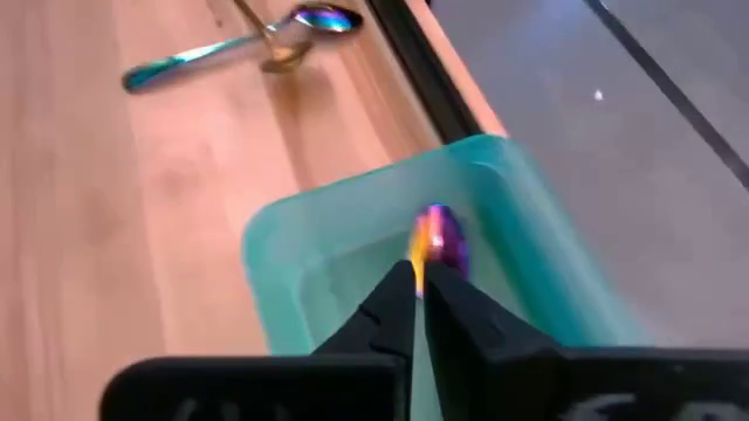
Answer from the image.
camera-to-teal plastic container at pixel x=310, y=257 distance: 214 millimetres
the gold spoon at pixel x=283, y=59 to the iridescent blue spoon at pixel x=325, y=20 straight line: 43 millimetres
